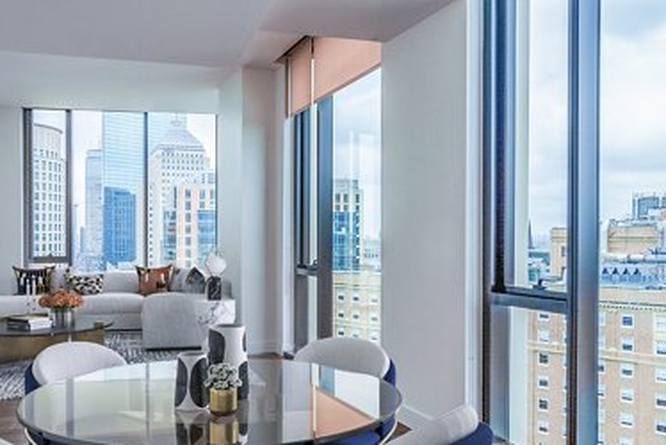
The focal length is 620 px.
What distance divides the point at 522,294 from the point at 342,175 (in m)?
2.48

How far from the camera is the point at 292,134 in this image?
21.7 ft

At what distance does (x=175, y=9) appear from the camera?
3399 millimetres

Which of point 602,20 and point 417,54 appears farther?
point 417,54

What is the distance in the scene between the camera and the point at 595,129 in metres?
3.01

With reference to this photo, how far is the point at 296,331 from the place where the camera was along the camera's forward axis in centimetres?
650

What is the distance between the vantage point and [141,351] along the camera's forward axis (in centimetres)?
632

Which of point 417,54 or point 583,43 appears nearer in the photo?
point 583,43

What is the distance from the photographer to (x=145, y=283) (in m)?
7.78

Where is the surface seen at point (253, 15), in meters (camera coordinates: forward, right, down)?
(3.48, -0.44, -1.15)

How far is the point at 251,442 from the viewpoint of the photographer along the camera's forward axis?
1.60 metres

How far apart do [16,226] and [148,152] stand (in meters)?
2.13

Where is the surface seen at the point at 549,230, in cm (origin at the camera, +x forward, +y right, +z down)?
(328, 110, 4)

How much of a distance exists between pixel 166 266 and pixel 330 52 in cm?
404

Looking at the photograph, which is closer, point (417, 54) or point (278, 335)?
point (417, 54)

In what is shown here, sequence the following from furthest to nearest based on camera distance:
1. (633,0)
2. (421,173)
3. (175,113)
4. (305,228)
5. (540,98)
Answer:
1. (175,113)
2. (305,228)
3. (421,173)
4. (540,98)
5. (633,0)

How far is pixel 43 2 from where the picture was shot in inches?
127

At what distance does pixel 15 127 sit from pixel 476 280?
24.1 ft

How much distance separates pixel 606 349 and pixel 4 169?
8.13 m

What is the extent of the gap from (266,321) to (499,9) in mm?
4197

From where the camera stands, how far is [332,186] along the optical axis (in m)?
5.73

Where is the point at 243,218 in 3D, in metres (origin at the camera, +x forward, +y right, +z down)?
(6.71, -0.98, -0.05)

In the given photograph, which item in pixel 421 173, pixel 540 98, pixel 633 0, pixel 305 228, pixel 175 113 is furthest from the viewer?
pixel 175 113
